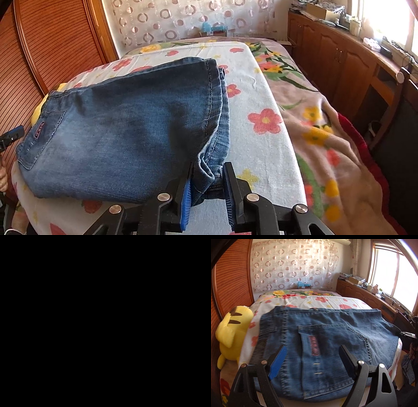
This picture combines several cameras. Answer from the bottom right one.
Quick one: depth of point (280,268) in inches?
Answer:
54 inches.
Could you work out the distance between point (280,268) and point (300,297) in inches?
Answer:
67 inches.
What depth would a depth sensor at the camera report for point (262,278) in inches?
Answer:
55 inches.
